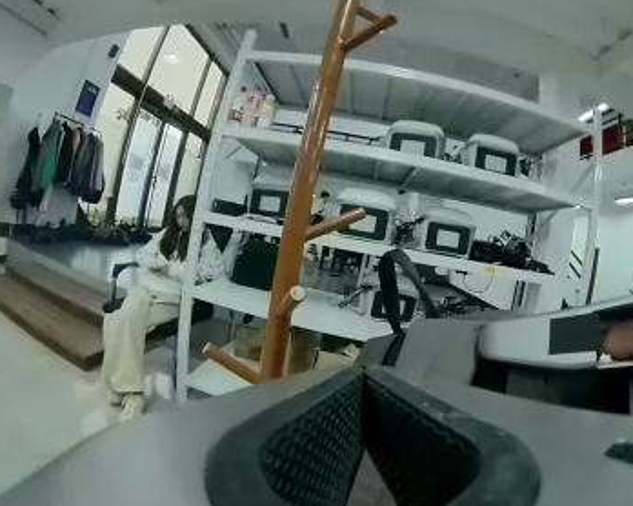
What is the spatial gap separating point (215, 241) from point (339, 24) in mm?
1556

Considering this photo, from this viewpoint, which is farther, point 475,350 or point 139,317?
point 139,317

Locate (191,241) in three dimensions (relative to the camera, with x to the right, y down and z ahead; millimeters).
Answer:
(-588, -51, 1265)

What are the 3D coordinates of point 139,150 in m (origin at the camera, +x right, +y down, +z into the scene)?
(-3.466, -1.910, 4.737)

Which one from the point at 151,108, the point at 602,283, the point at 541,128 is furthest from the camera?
the point at 151,108

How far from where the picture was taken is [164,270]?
4.958 feet

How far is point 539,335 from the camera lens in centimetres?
11.0

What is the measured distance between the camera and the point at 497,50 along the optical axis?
4.794 feet

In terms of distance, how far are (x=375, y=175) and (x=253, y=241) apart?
0.784 metres

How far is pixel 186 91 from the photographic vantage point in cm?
541.3

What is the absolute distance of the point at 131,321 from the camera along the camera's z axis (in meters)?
1.144

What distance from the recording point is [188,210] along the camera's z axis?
1547 mm

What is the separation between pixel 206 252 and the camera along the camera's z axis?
1.615 m

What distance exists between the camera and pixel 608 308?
0.279ft

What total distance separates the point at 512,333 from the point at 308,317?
1143mm

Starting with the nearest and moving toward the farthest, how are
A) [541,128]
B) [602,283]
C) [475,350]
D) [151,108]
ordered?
[475,350] < [541,128] < [602,283] < [151,108]

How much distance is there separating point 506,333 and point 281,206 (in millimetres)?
1306

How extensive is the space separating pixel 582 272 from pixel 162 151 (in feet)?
22.208

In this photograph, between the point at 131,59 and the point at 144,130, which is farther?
the point at 144,130

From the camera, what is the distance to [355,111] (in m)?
1.638

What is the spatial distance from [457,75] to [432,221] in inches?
203.93

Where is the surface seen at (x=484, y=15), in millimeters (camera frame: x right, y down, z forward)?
(1195, -1773, 1377)
